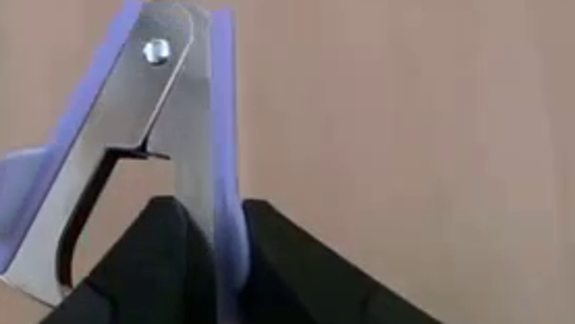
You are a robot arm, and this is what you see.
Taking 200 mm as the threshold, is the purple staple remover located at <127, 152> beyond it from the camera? nope
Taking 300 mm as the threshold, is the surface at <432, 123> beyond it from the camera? nope
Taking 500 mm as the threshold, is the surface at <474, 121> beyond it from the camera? nope
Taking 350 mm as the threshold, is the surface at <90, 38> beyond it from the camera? nope
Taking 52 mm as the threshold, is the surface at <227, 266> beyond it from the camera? yep
